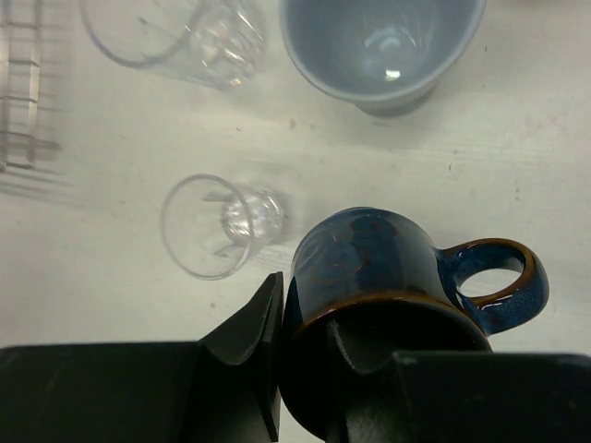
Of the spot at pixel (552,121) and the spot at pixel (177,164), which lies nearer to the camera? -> spot at pixel (552,121)
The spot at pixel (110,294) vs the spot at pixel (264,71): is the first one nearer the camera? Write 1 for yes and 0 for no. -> 0
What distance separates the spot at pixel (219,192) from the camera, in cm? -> 29.3
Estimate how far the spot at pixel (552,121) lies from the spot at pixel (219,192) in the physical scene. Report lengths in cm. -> 23.5
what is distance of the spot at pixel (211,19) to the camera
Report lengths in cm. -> 27.6
